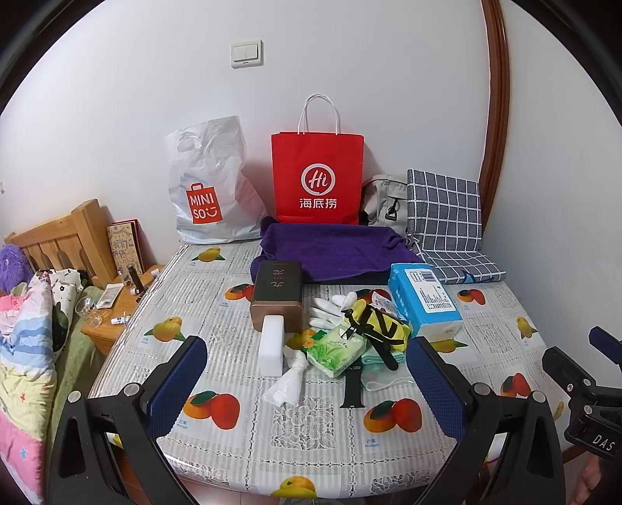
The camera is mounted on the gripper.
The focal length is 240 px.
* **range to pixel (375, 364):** 33 cm
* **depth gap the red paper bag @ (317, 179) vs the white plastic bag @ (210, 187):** 8 cm
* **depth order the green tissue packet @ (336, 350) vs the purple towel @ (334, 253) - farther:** the purple towel
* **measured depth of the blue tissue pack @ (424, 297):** 37 cm
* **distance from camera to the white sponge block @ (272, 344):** 30 cm
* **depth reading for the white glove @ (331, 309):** 41 cm
